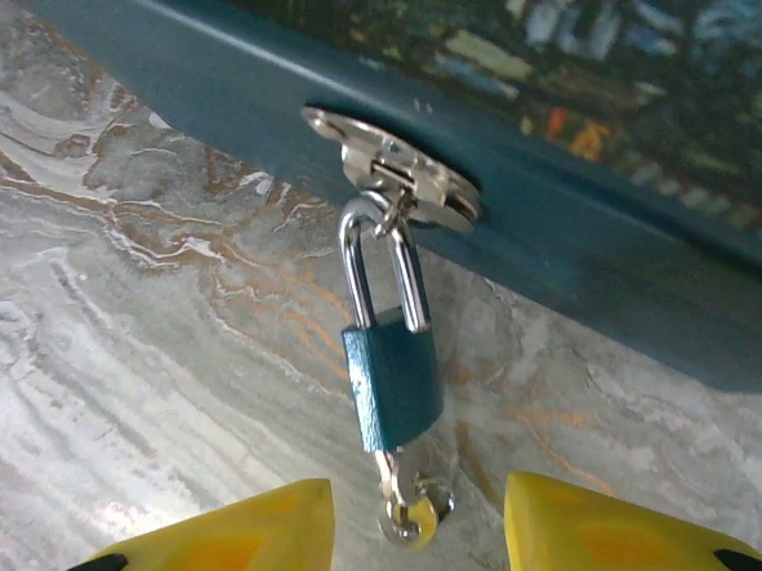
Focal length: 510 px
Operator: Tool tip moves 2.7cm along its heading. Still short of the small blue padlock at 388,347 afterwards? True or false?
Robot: false
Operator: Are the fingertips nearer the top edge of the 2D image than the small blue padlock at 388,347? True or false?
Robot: false
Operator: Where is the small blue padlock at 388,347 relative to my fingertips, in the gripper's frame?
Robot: left: 0.6cm; up: 2.5cm; forward: 1.4cm
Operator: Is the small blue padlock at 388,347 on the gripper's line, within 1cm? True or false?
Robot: false
